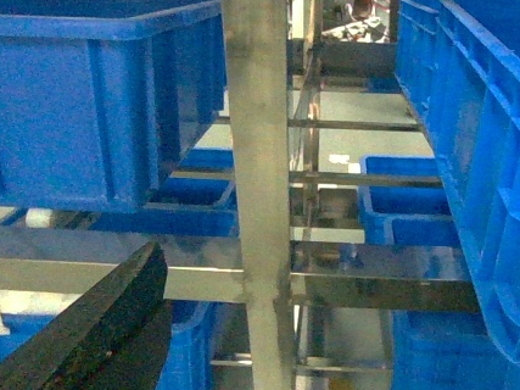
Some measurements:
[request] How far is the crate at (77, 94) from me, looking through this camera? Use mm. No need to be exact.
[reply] 412
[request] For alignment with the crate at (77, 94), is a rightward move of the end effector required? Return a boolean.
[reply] False
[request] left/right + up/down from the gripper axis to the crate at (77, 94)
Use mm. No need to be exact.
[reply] 219 to the left and 108 down
